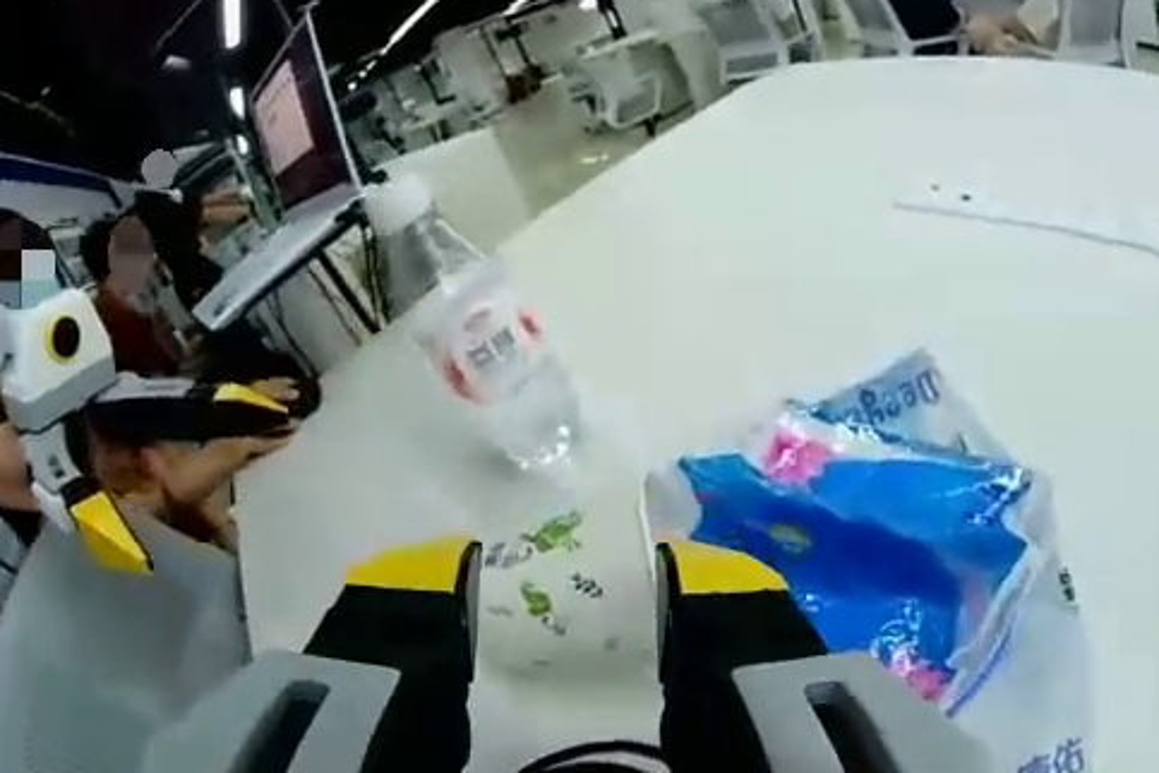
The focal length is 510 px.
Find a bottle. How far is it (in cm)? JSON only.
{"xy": [481, 337], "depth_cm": 24.1}
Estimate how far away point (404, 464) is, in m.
0.350
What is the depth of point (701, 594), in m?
0.085
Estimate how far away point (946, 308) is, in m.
0.240
